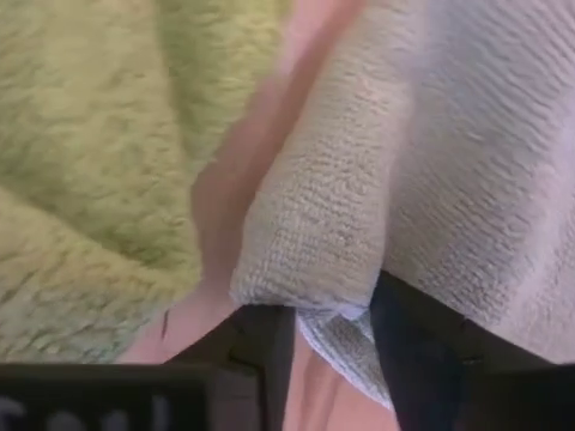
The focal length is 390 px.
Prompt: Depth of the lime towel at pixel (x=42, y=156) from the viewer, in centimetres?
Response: 8.3 centimetres

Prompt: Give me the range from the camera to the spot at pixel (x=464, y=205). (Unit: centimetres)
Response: 10.2 centimetres

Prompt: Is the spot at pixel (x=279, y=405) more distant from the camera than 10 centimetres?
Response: No

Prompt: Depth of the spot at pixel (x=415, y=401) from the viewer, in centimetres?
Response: 7.4 centimetres

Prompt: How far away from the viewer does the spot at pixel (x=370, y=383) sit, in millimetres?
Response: 98 millimetres

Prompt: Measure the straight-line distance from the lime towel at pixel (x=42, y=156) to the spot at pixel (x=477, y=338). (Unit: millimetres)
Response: 92 millimetres

